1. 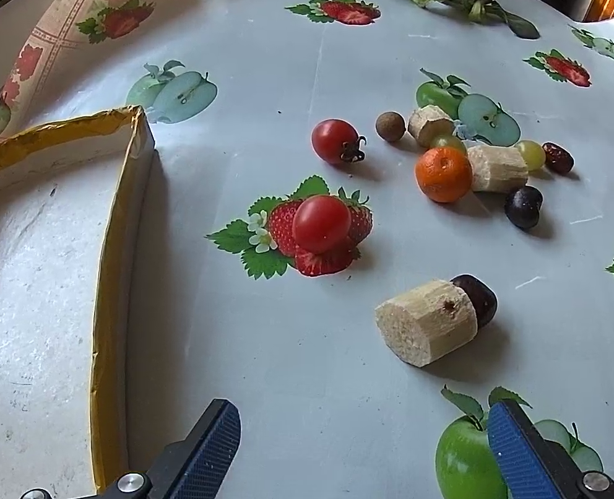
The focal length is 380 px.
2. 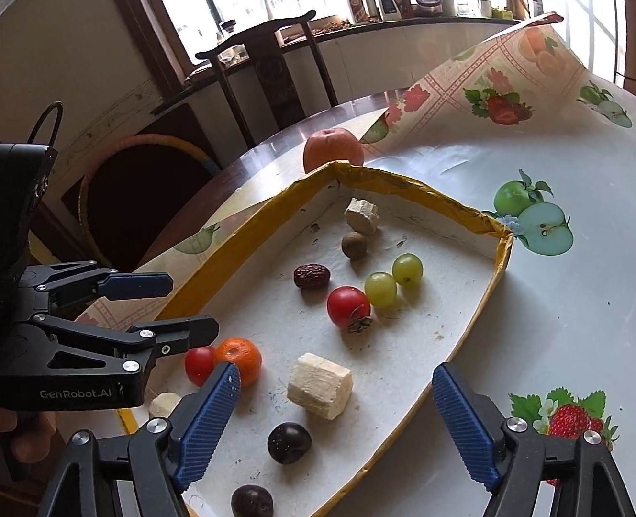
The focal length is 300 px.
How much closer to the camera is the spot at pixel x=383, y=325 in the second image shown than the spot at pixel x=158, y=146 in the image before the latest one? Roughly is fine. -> 0.07 metres.
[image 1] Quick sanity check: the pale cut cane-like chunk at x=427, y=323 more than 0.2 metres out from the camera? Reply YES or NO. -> NO.
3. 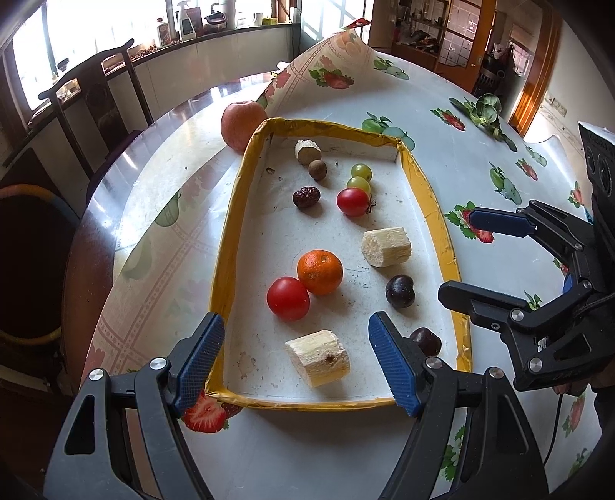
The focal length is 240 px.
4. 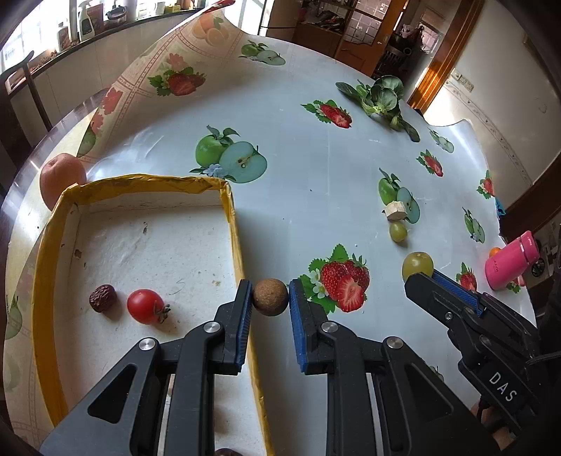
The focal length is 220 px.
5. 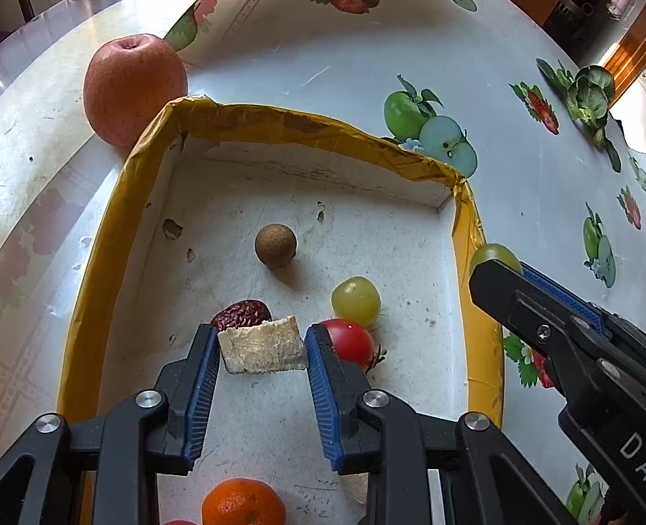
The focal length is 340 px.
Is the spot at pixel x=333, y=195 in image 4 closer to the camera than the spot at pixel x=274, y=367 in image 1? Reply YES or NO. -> NO.
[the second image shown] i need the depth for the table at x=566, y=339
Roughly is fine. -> About 0.15 metres.
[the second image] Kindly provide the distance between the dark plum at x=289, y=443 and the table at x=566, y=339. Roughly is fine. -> About 0.20 metres.
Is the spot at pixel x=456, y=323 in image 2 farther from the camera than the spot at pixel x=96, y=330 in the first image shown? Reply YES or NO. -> YES.
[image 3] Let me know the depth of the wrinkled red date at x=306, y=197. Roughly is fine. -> About 0.23 metres.
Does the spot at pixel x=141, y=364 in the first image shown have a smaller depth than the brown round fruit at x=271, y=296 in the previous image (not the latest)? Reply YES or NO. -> NO.
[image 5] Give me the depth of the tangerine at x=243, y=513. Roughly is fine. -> About 0.11 metres.
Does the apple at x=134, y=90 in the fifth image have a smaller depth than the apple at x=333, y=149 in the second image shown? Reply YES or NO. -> YES.
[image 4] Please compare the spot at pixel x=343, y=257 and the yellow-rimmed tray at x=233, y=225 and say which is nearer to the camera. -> The yellow-rimmed tray at x=233, y=225.
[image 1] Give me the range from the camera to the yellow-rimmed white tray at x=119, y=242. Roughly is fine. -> About 0.19 metres.
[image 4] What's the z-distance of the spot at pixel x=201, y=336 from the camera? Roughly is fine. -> About 0.07 metres.
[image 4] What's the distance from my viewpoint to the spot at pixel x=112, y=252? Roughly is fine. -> About 0.17 metres.
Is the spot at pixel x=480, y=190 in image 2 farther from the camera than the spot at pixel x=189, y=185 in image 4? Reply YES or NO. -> YES.
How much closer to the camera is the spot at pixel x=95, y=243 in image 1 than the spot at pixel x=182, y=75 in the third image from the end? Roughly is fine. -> 0.65 metres.
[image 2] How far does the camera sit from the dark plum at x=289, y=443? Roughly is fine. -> About 0.15 metres.
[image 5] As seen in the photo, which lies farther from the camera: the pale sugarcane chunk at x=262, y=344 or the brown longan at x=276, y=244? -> The brown longan.
